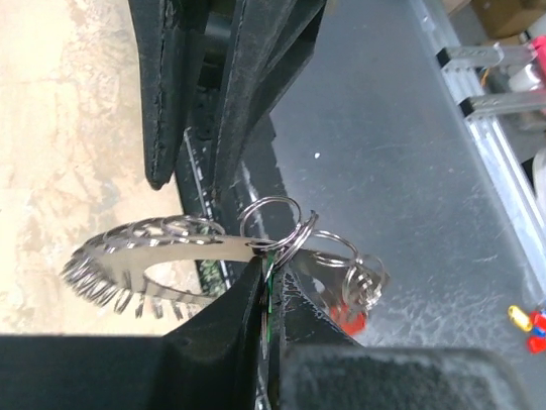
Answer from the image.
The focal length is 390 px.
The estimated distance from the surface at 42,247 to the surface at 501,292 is 0.64 m.
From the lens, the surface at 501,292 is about 0.61 m away.
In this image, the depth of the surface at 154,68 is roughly 0.11 m.
